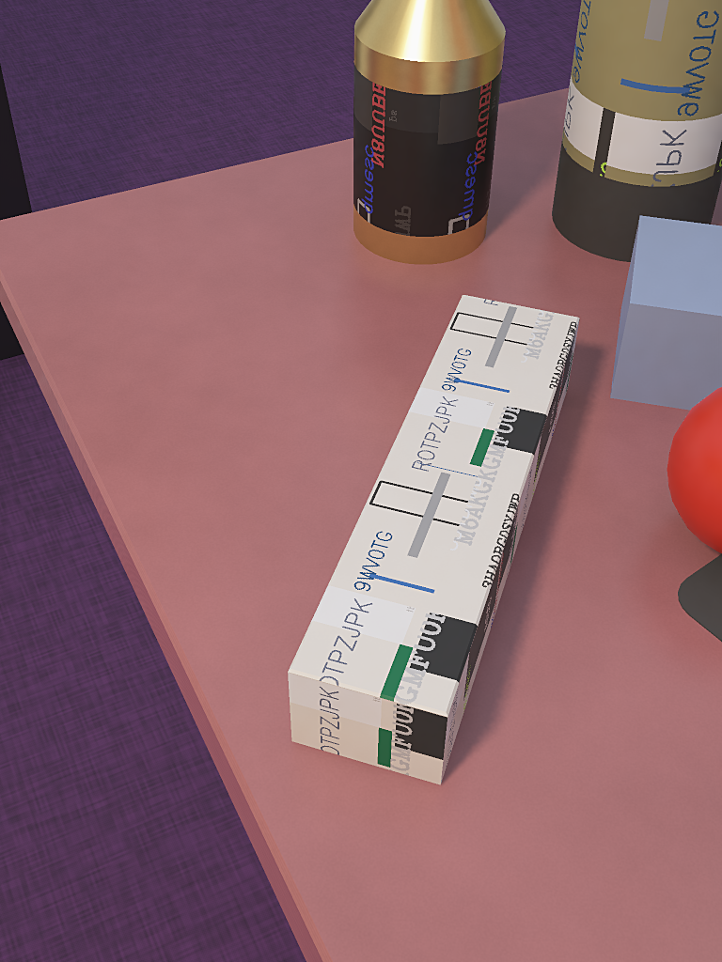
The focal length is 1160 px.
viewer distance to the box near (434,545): 0.364 meters
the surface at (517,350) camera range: 0.435 meters
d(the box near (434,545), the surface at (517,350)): 0.105 meters
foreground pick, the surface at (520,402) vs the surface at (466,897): the surface at (466,897)
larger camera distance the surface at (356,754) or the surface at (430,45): the surface at (430,45)
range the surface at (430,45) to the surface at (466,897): 0.328 meters
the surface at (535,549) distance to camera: 0.413 meters
